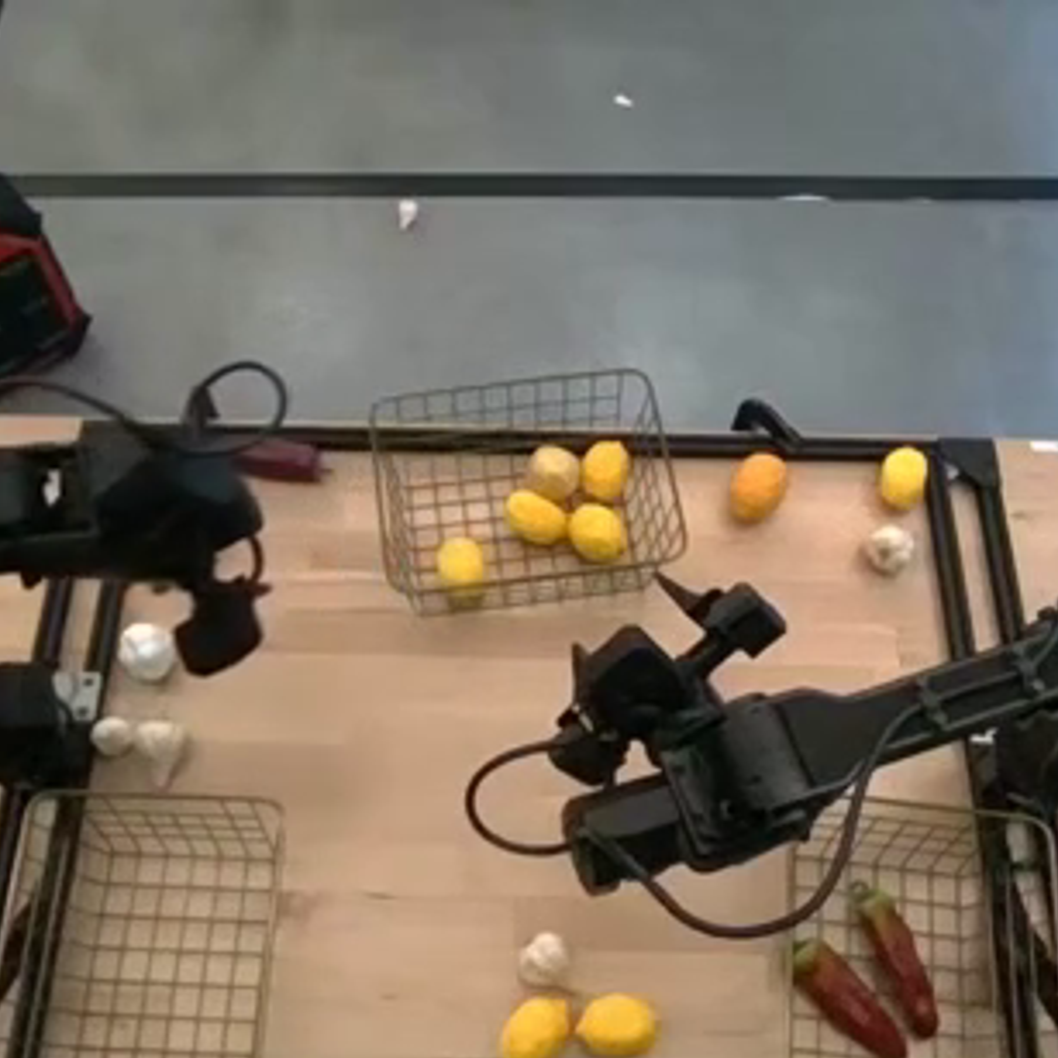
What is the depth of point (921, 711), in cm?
61.8
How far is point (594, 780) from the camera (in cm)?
77.3
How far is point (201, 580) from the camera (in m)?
0.835
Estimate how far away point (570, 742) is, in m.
0.751
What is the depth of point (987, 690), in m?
0.621
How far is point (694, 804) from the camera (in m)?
0.637
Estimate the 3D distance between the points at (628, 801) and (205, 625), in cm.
35.2
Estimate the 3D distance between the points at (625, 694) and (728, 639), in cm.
8.3
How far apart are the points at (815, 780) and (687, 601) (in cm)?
19.7
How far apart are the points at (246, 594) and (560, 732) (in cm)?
26.7
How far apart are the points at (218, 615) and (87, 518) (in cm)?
13.7
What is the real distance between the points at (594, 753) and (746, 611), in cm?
14.1
